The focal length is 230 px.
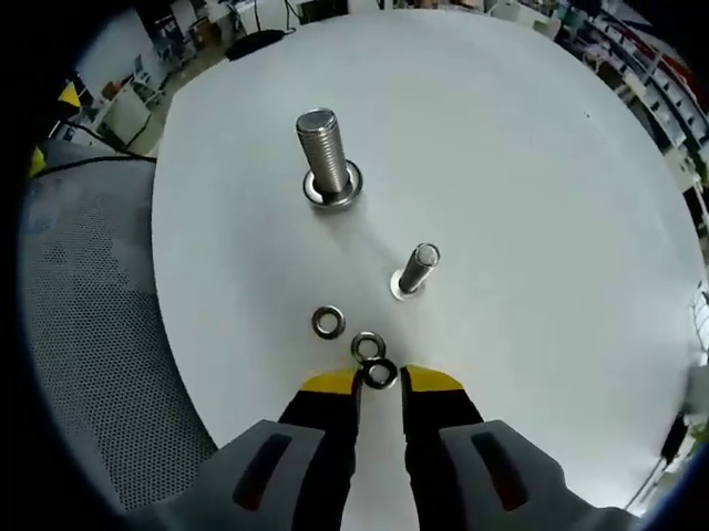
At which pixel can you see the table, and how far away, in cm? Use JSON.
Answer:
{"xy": [532, 199], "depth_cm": 14.7}

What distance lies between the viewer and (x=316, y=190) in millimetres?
134

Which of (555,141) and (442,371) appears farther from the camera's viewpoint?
(555,141)

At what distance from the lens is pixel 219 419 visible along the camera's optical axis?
0.110 m

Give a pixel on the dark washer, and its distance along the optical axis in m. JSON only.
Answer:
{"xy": [381, 374], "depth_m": 0.120}

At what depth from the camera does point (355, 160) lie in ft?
0.511

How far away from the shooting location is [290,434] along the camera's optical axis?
0.053 metres

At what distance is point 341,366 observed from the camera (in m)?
0.121

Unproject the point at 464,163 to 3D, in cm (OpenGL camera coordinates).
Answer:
(6.9, 7.6, -15.5)

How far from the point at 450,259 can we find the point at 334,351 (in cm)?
8.6

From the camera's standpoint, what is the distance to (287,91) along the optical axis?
0.188 metres

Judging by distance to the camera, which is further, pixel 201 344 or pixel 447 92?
pixel 447 92

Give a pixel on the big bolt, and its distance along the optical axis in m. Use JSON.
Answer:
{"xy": [325, 157], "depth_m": 0.103}

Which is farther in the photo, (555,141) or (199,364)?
(555,141)

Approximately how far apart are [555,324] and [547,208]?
0.296ft

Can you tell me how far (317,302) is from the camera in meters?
0.131

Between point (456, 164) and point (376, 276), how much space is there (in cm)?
10.3

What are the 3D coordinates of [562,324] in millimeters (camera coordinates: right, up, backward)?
(134, -42, -122)

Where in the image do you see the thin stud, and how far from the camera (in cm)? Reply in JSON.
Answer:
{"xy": [418, 269], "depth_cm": 8.1}

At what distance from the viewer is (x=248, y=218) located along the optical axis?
147 mm

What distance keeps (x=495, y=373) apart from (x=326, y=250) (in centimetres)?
12.8
